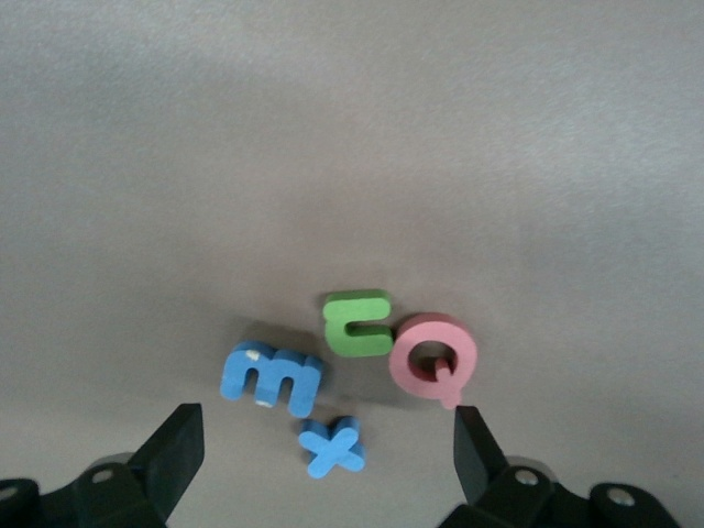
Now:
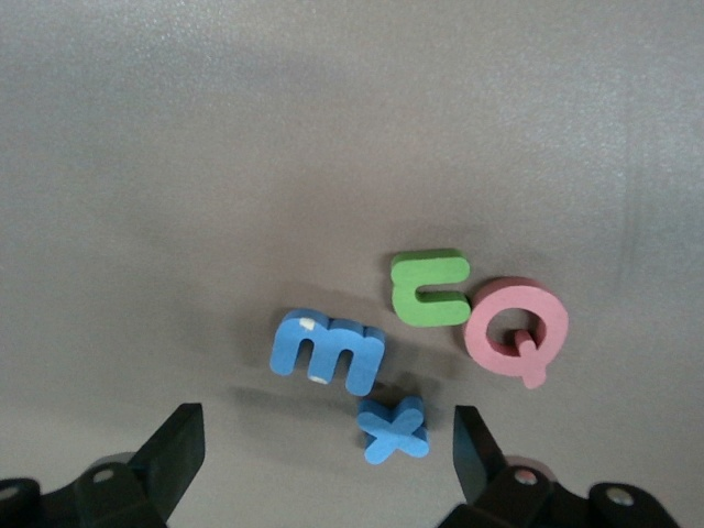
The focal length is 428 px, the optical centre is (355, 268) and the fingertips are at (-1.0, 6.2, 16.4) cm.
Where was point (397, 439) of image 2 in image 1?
[336, 456]
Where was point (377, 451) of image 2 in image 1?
[319, 466]
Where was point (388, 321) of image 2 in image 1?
[325, 351]
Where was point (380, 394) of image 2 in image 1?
[319, 415]
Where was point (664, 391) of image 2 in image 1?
[566, 408]
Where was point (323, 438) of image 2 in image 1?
[271, 455]
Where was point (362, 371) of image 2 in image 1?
[302, 396]
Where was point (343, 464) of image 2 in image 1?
[290, 479]
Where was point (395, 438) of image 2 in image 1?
[334, 454]
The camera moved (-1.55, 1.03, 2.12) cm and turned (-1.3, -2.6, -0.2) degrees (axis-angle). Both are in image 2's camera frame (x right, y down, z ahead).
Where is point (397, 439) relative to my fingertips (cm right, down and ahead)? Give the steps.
In image 1: (336, 456)
Lens distortion: small
With the camera's turn undone = (336, 456) rotated by (1.3, 2.6, 0.2) degrees = (355, 444)
Shift in x = 355 − 397 = -42 px
Pixels from centre = 355 − 355 = 0 px
Depth = (focal length × move right − pixels from centre × move ahead) ÷ shift = (428 × (-1.55) − 0 × 2.12) ÷ (-42) = (-663.4 − 0) ÷ (-42) = -663.4 ÷ (-42) = 15.8 cm
Right of the camera = (x − centre x) × depth ÷ focal length = (397 − 355) × 15.8 ÷ 428 = 1.6 cm
Down from the camera = (y − centre y) × depth ÷ focal length = (439 − 268) × 15.8 ÷ 428 = 6.3 cm
From the fingertips = (right, down, depth) − fingertips = (1.6, 6.3, 15.8) − (-1.0, 6.2, 16.4) = (2.6, 0.1, -0.6) cm
Between the fingers? maybe
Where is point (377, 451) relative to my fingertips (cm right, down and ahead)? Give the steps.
In image 1: (319, 466)
Lens distortion: small
With the camera's turn undone = (319, 466) rotated by (1.3, 2.6, 0.2) degrees = (338, 454)
Shift in x = 338 − 377 = -39 px
Pixels from centre = 338 − 355 = -17 px
Depth = (focal length × move right − pixels from centre × move ahead) ÷ shift = (428 × (-1.55) − (-17) × 2.12) ÷ (-39) = (-663.4 − (-36.04)) ÷ (-39) = -627.36 ÷ (-39) = 16.1 cm
Right of the camera = (x − centre x) × depth ÷ focal length = (377 − 355) × 16.1 ÷ 428 = 0.8 cm
Down from the camera = (y − centre y) × depth ÷ focal length = (451 − 268) × 16.1 ÷ 428 = 6.9 cm
From the fingertips = (right, down, depth) − fingertips = (0.8, 6.9, 16.1) − (-1.0, 6.2, 16.4) = (1.8, 0.7, -0.3) cm
Between the fingers? yes
